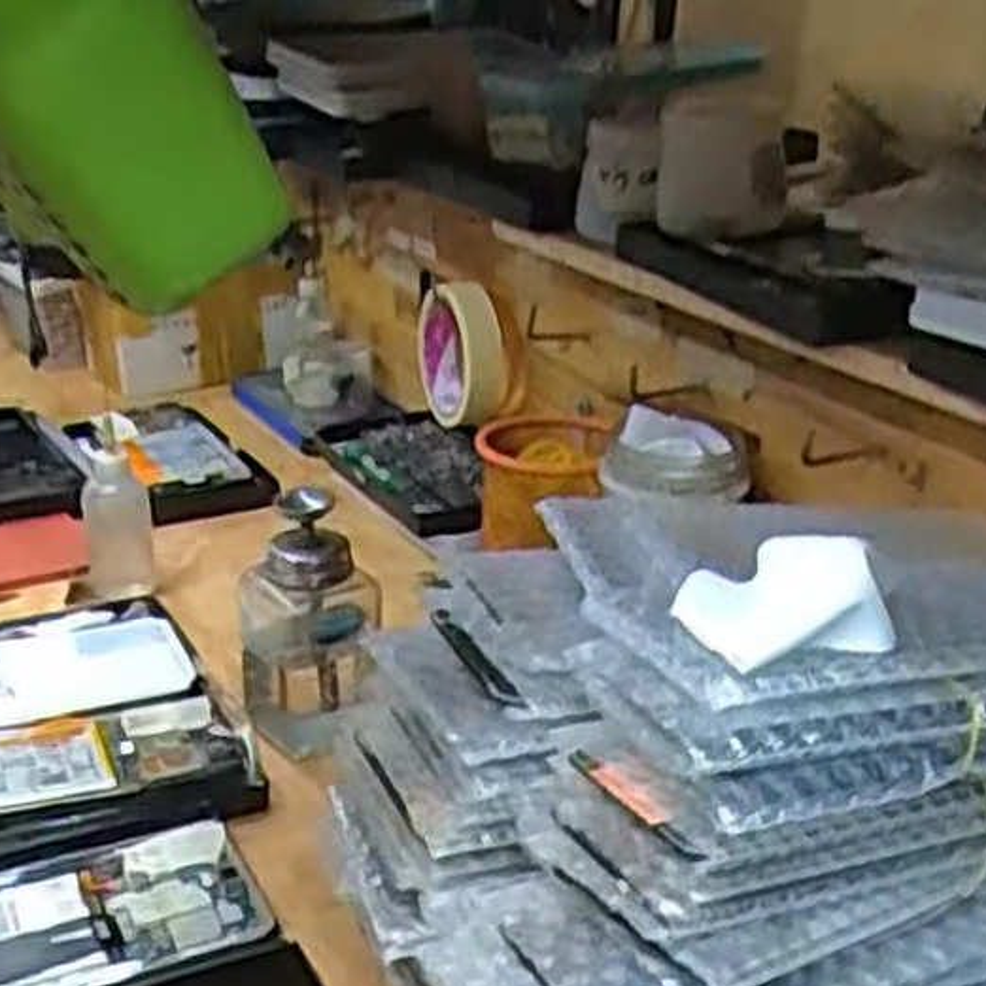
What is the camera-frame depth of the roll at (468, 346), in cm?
93.3
